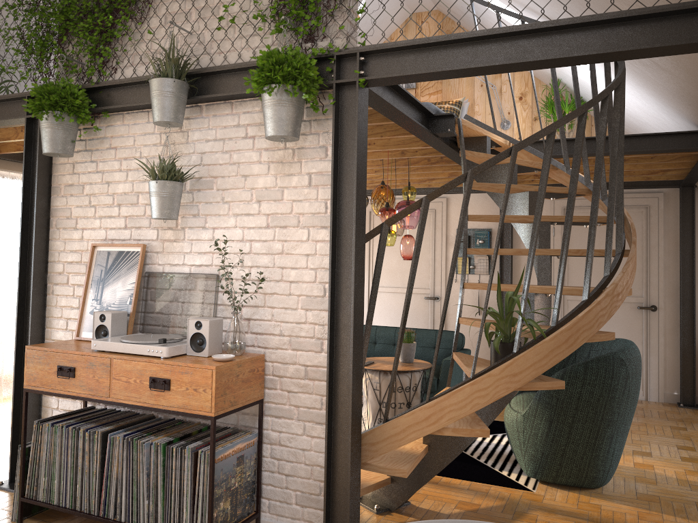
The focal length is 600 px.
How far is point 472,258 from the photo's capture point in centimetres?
753

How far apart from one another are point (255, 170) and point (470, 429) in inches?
68.5

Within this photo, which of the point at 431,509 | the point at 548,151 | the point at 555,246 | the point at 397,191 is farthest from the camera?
the point at 397,191

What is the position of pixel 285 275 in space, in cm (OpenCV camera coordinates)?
(-34, 21, 319)

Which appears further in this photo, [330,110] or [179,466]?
[330,110]

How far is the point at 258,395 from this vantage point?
312 centimetres

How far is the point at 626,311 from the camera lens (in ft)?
22.3

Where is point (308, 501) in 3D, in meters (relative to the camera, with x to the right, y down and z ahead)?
(-0.21, 1.35, 3.07)

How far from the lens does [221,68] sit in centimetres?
330

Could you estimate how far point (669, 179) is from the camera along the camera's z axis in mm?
6227

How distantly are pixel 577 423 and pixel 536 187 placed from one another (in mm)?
1590

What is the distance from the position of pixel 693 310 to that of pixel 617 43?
494 centimetres

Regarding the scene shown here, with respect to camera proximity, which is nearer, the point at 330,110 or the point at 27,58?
the point at 330,110

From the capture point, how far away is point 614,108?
350 centimetres

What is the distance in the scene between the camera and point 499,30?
9.02ft

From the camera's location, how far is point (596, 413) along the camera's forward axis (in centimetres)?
383

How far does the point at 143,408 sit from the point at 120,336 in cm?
54

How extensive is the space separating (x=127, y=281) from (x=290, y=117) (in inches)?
56.7

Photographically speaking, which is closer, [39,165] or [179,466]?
[179,466]

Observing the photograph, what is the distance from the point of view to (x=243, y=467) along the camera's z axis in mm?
3034

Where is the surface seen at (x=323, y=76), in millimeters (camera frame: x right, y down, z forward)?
(-131, -820, 3106)

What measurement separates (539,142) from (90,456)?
3.98 meters

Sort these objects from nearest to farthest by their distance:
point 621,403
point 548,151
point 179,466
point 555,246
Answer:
1. point 179,466
2. point 548,151
3. point 621,403
4. point 555,246
